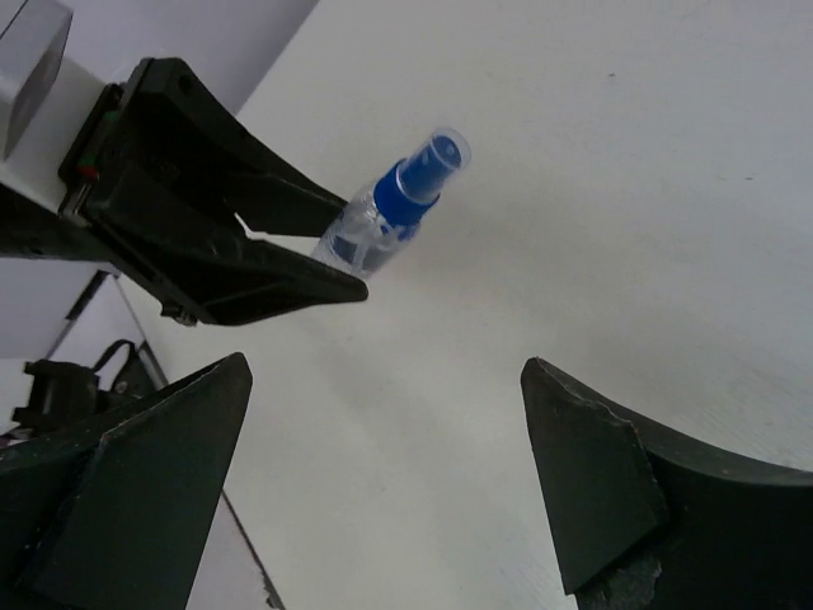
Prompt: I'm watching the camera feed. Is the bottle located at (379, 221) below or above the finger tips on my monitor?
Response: In the photo, the bottle located at (379, 221) is above the finger tips.

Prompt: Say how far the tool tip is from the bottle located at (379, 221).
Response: I estimate 6.8cm.

